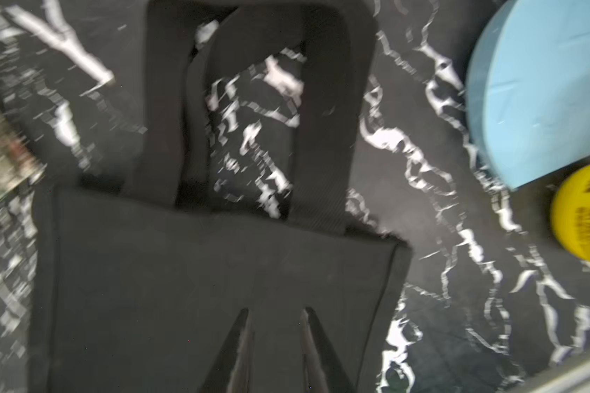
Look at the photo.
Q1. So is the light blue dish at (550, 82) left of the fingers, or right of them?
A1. Right

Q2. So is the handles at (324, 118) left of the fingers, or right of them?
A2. Right

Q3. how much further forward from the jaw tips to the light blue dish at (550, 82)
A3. About 12.7cm

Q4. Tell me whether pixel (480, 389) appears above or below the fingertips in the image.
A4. Below

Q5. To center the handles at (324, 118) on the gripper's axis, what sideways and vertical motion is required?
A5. Right: 3.2cm / up: 5.1cm

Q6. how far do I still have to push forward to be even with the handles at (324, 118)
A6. About 11.5cm

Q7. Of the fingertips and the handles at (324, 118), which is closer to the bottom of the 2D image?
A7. The fingertips

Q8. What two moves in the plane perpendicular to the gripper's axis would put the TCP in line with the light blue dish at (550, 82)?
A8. Right: 20.0cm / up: 7.4cm

